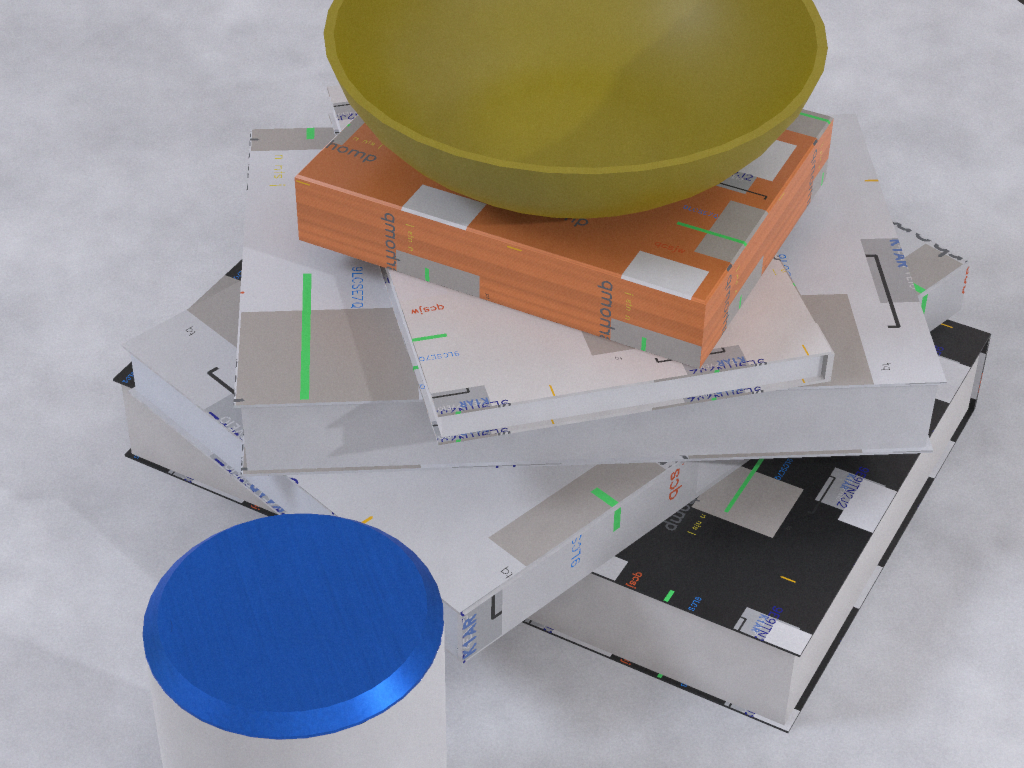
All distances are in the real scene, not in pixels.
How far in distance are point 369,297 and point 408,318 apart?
3.0 centimetres

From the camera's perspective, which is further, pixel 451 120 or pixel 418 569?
pixel 451 120

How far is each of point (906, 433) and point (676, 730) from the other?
0.114 meters

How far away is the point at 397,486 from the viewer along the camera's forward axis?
61.2 cm

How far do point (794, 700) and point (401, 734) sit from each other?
0.545ft

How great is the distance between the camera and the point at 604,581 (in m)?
0.617

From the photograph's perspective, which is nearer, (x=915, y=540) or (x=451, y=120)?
(x=451, y=120)

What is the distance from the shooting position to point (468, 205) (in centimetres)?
60.8

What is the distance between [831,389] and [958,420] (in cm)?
12.3

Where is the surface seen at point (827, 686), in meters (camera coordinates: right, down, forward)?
(0.097, 0.093, 0.628)

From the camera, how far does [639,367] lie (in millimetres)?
592

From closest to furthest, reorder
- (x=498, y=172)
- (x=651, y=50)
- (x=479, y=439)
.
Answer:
1. (x=498, y=172)
2. (x=479, y=439)
3. (x=651, y=50)

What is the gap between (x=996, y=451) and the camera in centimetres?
70.9

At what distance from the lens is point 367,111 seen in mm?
572

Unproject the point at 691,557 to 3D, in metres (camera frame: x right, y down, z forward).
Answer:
(0.054, 0.053, 0.620)

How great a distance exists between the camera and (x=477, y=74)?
0.651 meters

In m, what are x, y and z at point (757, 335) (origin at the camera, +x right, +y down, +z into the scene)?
(0.073, -0.014, 0.603)

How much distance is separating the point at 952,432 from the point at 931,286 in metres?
0.056

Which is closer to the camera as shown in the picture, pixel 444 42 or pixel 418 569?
pixel 418 569

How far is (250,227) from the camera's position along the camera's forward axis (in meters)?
0.661

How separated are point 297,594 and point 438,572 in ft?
0.284

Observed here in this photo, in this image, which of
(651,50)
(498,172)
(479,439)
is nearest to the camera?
(498,172)

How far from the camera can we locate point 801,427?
61.7cm
